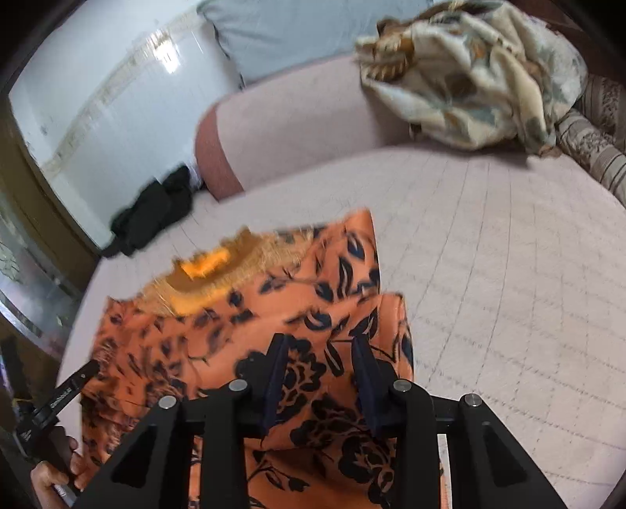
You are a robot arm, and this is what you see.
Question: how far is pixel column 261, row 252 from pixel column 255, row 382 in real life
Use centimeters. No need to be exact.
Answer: Roughly 22 centimeters.

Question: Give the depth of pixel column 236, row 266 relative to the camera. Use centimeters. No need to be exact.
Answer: Roughly 28 centimeters.

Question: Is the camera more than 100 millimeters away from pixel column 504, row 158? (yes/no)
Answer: Yes

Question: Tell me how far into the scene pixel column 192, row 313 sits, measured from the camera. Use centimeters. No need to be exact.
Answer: About 23 centimeters.

